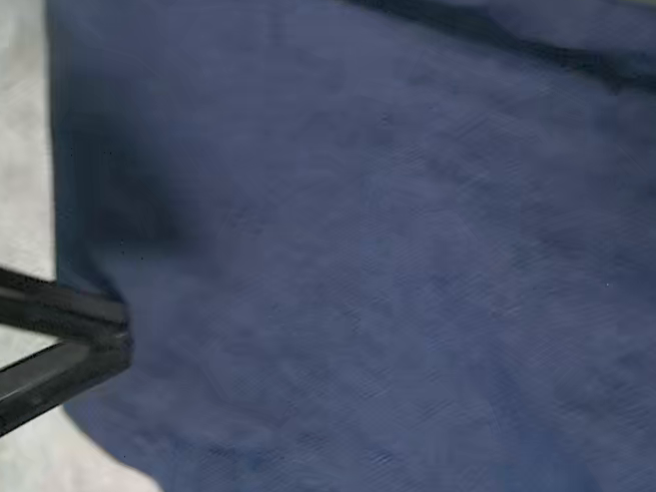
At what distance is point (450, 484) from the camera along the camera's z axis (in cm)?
19.5

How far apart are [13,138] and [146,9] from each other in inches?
10.24

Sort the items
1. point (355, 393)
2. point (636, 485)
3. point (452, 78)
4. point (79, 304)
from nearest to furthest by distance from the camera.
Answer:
point (636, 485), point (452, 78), point (355, 393), point (79, 304)

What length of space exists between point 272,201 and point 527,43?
0.343ft

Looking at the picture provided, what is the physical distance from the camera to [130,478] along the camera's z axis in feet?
1.29

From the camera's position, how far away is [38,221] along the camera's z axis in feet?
1.48

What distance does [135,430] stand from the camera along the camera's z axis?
1.012 ft

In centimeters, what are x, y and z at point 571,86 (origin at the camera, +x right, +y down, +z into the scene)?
(5.5, -3.4, 14.5)

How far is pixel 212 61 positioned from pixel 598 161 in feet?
0.47

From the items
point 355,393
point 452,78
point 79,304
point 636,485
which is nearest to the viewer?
point 636,485

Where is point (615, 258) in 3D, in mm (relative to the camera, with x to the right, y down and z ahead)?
(64, 2, 143)

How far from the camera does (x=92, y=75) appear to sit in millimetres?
280

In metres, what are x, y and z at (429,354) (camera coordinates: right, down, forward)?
(0.030, 0.029, 0.193)

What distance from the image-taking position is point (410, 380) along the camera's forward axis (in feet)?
0.66

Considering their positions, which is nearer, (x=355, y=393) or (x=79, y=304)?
(x=355, y=393)

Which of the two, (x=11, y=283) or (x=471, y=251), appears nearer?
(x=471, y=251)

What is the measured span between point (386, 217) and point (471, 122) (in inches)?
1.60

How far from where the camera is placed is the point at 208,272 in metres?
0.26

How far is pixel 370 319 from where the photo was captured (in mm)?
208

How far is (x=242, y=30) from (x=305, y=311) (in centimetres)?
8.9

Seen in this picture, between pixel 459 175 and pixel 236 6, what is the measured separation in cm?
9.9

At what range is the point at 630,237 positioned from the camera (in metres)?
0.14

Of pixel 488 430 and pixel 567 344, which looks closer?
pixel 567 344
